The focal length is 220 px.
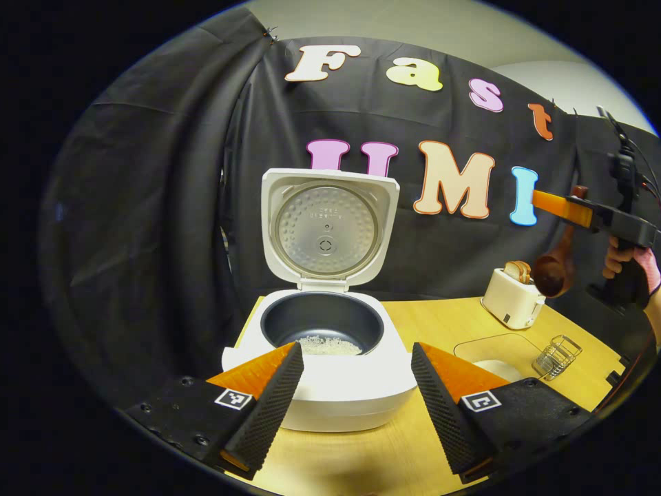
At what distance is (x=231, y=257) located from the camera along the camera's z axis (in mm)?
737

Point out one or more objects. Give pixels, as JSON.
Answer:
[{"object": "wire chopstick holder", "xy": [557, 356]}]

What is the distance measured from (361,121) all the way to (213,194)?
0.585 meters

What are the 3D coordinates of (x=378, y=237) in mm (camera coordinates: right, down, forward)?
(88, -23, 396)

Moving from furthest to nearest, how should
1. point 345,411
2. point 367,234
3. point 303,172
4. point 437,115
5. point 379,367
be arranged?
point 437,115 → point 367,234 → point 303,172 → point 379,367 → point 345,411

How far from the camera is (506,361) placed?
352mm

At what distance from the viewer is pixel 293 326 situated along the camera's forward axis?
40.6 centimetres

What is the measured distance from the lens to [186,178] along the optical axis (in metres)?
0.523

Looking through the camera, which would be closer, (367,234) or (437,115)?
(367,234)

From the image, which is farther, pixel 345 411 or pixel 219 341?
pixel 219 341

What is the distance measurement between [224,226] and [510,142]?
1.251m

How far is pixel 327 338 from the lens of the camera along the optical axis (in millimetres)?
422

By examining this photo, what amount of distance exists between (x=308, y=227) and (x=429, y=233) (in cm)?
57.6

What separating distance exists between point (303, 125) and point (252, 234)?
0.491 m

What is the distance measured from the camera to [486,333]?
496mm

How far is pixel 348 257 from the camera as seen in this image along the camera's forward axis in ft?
1.369

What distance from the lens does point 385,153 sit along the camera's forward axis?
0.699 meters

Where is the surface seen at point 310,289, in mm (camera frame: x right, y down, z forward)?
(-43, 96, 440)
